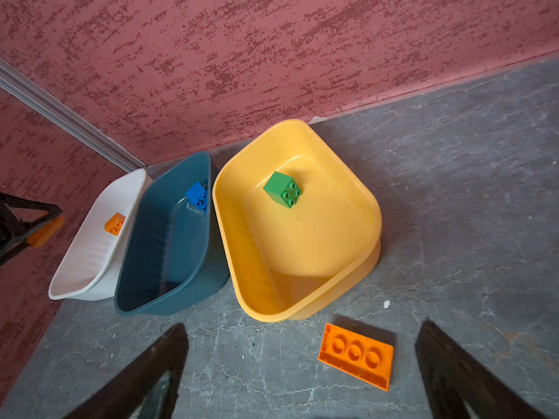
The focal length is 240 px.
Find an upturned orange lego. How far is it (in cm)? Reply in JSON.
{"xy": [355, 357], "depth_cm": 21.6}
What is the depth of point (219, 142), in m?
0.569
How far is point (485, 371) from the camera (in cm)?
6.6
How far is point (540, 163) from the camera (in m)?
0.233
